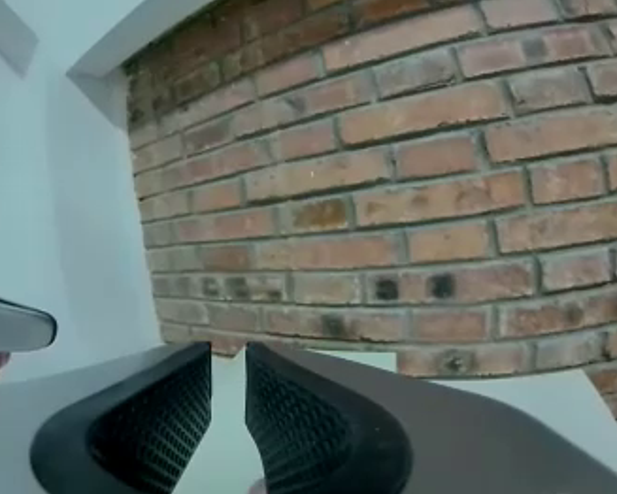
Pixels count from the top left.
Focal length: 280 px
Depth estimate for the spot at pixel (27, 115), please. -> 354 millimeters
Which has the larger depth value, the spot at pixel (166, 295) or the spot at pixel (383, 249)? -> the spot at pixel (166, 295)
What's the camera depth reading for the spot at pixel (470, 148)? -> 352 millimeters
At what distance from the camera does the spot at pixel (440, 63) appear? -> 336 millimeters
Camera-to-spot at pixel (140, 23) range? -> 344 millimeters
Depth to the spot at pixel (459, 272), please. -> 388 millimeters
